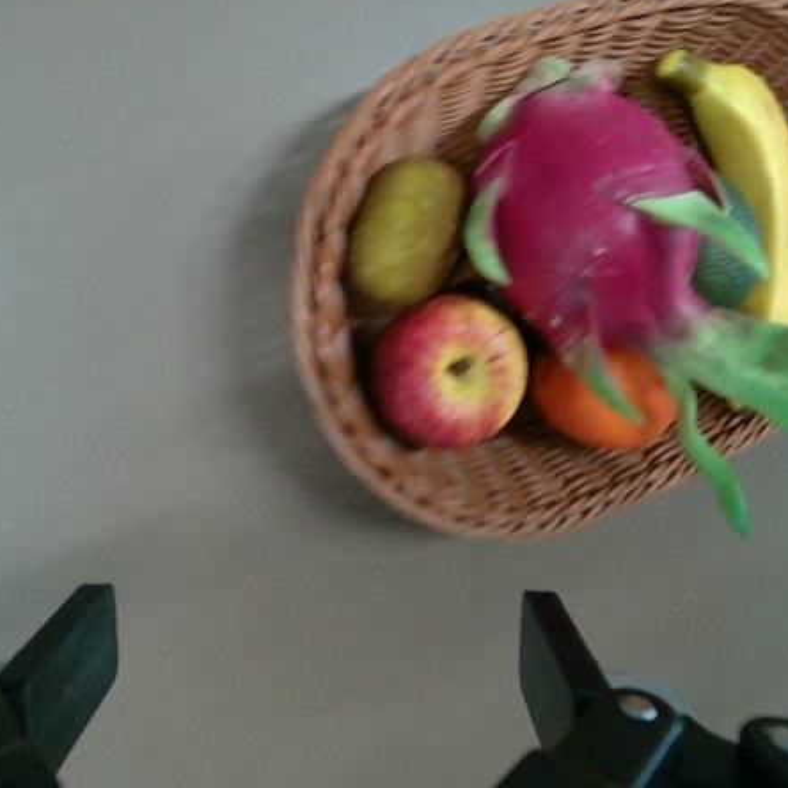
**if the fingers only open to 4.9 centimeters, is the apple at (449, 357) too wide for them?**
yep

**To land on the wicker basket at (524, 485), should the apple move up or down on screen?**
down

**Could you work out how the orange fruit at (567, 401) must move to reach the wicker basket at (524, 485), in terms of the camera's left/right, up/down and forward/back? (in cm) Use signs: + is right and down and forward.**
(-1.8, 4.3, 1.4)

